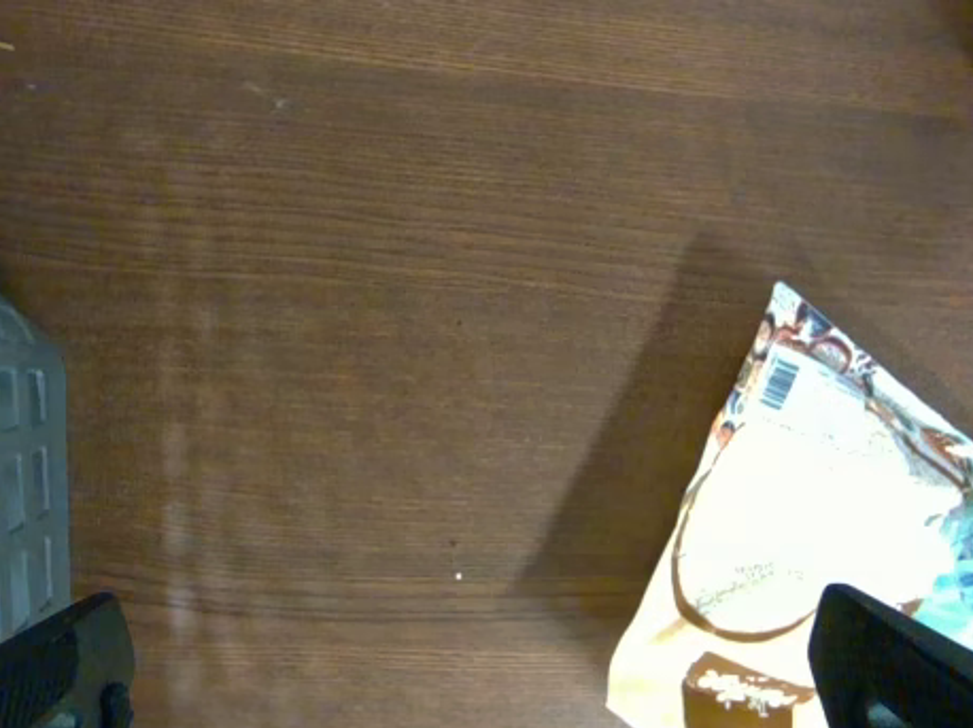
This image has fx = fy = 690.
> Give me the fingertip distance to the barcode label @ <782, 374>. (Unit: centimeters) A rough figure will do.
27
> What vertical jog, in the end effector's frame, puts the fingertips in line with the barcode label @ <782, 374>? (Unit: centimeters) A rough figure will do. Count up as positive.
-7
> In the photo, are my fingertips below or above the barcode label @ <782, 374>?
below
